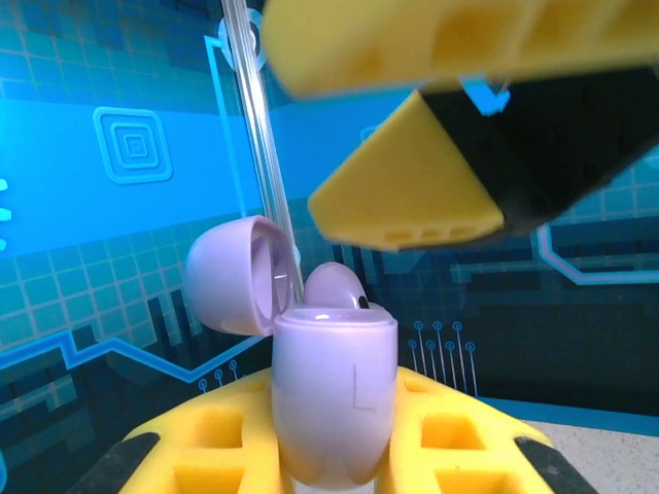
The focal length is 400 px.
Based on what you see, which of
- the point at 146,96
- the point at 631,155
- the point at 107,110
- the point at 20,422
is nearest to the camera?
the point at 631,155

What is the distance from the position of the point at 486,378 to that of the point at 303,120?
594 millimetres

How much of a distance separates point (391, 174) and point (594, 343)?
0.636m

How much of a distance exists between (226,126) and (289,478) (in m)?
0.794

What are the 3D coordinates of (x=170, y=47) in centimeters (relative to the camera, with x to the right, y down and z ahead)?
(-27.6, -34.4, 68.9)

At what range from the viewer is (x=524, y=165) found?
0.138 meters

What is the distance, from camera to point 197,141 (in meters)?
0.722

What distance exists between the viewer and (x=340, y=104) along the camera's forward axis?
74.5 cm

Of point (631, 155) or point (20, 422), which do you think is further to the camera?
point (20, 422)

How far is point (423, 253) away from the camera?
28.51 inches

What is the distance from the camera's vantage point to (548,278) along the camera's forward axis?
626mm

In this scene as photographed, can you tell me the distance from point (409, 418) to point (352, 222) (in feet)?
0.251

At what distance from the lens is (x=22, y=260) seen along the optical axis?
484 mm

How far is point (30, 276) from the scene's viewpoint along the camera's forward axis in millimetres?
489

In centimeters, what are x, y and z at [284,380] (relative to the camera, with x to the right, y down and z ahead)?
(-0.7, 2.0, 6.1)

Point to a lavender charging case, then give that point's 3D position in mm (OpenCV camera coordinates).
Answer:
(332,396), at (0, 22, 57)

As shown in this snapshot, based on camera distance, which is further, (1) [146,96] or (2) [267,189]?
(2) [267,189]

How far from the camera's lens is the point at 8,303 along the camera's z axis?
0.469 m
